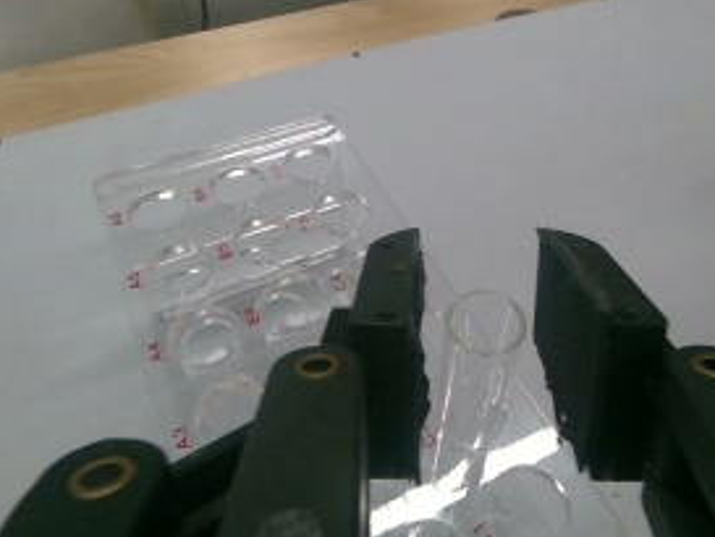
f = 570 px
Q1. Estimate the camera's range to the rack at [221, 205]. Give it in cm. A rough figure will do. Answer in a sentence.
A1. Seen from the camera, the rack at [221, 205] lies at a depth of 17 cm.

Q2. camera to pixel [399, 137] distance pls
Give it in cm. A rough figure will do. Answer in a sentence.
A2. The z-distance from the camera to pixel [399, 137] is 30 cm.

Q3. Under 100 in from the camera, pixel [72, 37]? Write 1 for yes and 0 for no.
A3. 1

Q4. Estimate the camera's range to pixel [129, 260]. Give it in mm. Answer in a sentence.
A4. The distance between the lens and pixel [129, 260] is 162 mm.

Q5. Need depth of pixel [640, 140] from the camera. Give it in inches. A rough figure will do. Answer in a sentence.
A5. The z-distance from the camera to pixel [640, 140] is 12 in.

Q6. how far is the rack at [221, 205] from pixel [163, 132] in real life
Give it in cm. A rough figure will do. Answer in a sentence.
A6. The 3D distance between pixel [163, 132] and the rack at [221, 205] comes to 16 cm.

